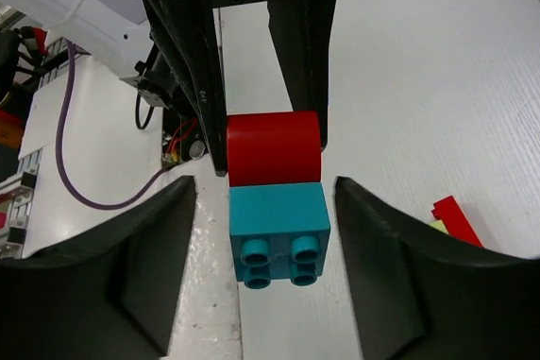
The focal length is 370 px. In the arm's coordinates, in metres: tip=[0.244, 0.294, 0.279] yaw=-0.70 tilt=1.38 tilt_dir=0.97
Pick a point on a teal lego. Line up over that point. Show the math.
Teal lego: pixel (278, 222)
Spot straight below the gripper: (264, 183)
Error right in the picture ≈ 0.018 m
Error up in the picture ≈ -0.023 m
Picture right, in the arm's axes = (cos(yaw), sin(yaw)) = (cos(-0.70), sin(-0.70)) = (0.765, -0.644)
Picture up, in the arm's axes = (-sin(yaw), cos(yaw)) = (0.644, 0.765)
Move = error right * picture right + error up * picture up = 0.018 * (0.765, -0.644) + (-0.023) * (0.644, 0.765) = (-0.001, -0.029) m
Goal = tip + move = (0.244, 0.294) + (-0.001, -0.029) = (0.243, 0.265) m
Length of the move = sqrt((-0.001)^2 + (-0.029)^2) = 0.029 m
Already lined up (within 0.02 m)? 0.029 >= 0.02, so no
